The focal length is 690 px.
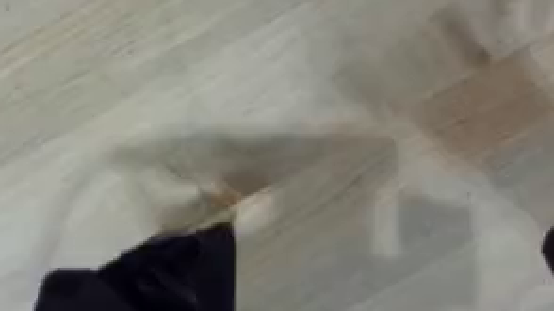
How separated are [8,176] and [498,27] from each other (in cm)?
32.4

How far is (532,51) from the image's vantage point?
450 mm

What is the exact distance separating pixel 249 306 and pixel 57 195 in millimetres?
140

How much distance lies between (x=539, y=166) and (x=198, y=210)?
0.711 ft

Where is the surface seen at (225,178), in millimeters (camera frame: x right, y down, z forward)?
(-33, 14, 431)

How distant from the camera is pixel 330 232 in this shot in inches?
17.02

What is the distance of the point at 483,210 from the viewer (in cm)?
43.9

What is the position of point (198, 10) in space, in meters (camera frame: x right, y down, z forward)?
(-0.050, -0.092, 0.439)

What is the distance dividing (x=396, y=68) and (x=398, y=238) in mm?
107

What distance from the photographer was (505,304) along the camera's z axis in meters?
0.43

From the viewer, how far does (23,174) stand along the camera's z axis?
1.391ft

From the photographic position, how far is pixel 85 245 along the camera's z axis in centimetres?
42.3

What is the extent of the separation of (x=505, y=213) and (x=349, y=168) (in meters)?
0.10

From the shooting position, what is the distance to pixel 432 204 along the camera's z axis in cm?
43.8

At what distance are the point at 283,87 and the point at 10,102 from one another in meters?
0.17

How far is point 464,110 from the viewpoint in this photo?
0.44 m

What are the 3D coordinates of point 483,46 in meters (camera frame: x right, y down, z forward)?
(0.130, -0.069, 0.448)

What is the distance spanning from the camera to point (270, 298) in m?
0.43
